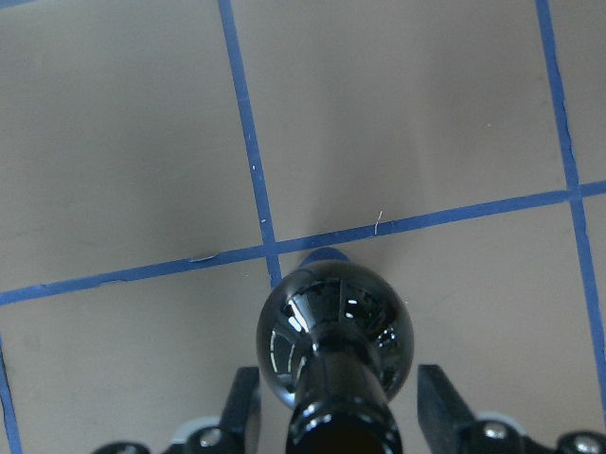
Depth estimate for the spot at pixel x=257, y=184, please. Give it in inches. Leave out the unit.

13.8

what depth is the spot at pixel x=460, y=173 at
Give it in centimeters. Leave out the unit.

34.4

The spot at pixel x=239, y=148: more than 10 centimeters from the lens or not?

yes

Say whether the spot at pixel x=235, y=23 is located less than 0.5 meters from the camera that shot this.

yes

